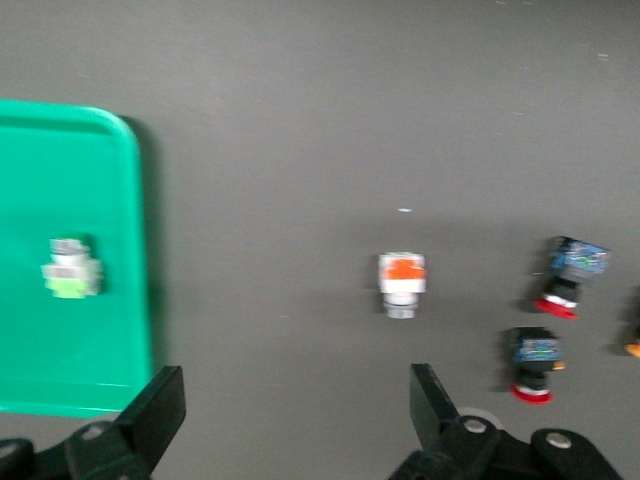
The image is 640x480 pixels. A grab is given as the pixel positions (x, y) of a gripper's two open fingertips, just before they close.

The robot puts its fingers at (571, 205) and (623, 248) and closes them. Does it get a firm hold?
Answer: No

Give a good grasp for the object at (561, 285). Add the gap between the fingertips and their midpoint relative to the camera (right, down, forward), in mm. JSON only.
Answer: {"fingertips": [[552, 226], [604, 267]], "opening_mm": 73, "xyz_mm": [256, 3, 385]}

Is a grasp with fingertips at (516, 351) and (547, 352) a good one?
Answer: No

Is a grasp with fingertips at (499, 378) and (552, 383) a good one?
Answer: Yes

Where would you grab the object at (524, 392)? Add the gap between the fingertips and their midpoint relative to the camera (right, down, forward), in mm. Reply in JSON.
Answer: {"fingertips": [[502, 360], [560, 359]], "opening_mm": 63, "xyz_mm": [227, 126, 419]}

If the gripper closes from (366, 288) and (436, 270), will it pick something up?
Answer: Yes

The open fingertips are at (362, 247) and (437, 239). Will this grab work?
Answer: No

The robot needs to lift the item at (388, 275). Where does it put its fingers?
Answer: [[371, 284], [428, 279]]

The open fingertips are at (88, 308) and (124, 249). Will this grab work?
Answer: No

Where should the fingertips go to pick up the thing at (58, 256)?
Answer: [[43, 264], [116, 262]]

